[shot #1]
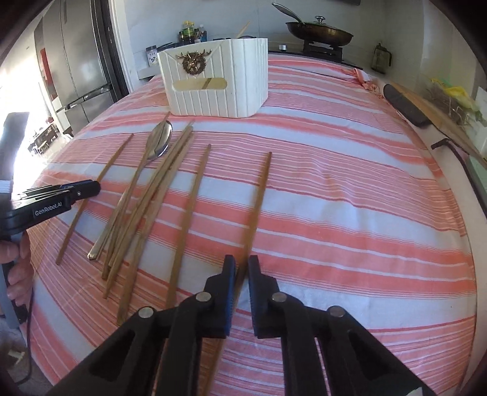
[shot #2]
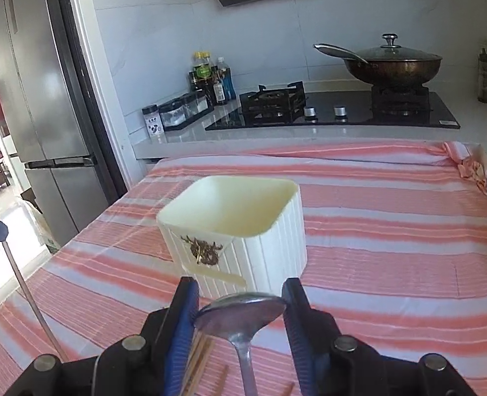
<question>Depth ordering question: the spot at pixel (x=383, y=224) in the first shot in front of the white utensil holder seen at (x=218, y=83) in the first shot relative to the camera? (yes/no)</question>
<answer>Yes</answer>
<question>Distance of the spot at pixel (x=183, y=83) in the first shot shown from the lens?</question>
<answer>About 227mm.</answer>
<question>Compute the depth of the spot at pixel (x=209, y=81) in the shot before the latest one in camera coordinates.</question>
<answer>216mm from the camera.</answer>
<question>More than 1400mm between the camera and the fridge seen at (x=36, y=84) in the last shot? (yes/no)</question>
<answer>No</answer>
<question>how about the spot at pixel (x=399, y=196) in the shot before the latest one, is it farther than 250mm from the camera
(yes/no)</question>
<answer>No</answer>
